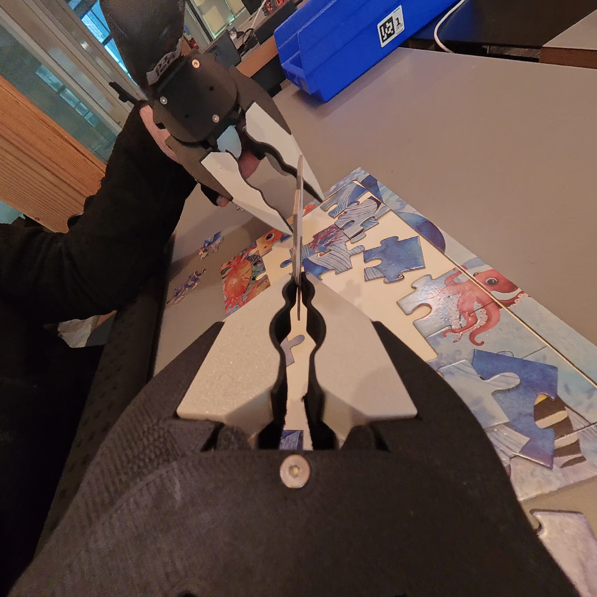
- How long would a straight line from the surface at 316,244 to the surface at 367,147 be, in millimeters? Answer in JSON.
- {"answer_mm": 156}
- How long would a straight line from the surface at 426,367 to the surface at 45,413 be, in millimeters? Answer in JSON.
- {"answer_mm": 375}
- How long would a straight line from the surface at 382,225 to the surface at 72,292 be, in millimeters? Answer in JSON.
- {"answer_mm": 407}
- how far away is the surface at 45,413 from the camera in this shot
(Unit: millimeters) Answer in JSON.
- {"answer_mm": 266}
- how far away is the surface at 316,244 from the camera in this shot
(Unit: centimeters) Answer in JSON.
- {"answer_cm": 26.7}
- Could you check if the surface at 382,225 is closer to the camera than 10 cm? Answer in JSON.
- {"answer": false}
